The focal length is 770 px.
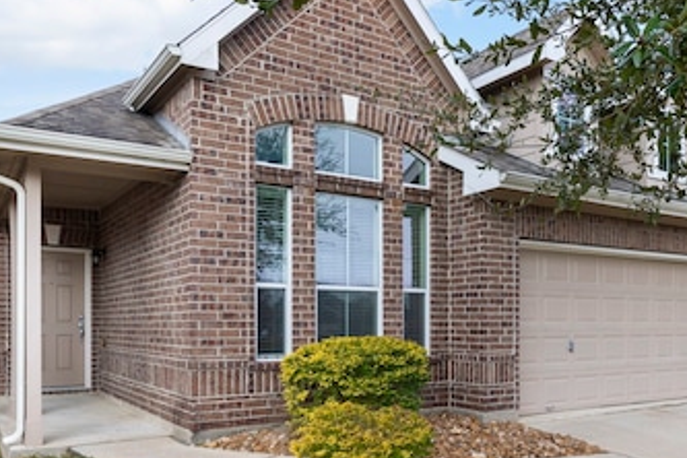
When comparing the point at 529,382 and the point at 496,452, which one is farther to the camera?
the point at 529,382

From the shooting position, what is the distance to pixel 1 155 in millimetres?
7957

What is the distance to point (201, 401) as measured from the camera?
8.05 meters

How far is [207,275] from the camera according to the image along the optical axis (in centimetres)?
813

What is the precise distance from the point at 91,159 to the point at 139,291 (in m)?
2.47

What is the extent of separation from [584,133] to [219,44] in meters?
5.13

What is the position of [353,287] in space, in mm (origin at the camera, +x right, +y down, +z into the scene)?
(134, 693, 9209)

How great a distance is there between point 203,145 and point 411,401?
349cm

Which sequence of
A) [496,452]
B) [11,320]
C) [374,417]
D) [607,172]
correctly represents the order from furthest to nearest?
[11,320], [496,452], [374,417], [607,172]

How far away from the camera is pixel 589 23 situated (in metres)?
3.39

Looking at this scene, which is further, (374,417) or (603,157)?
(374,417)

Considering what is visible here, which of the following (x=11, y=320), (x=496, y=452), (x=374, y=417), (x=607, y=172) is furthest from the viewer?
(x=11, y=320)

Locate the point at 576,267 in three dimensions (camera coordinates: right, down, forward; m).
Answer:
(3.21, 0.52, 10.44)

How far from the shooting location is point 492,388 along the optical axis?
9.25m

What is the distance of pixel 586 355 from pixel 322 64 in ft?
17.6

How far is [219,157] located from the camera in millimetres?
8343

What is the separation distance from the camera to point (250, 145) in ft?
28.1

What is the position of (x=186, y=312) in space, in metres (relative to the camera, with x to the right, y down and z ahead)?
(-1.61, 0.86, 8.17)

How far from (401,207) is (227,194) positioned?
2275mm

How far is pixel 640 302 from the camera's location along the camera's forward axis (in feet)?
36.8

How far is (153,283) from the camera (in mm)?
9260

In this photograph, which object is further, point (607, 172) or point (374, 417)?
point (374, 417)

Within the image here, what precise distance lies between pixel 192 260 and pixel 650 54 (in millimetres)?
6208
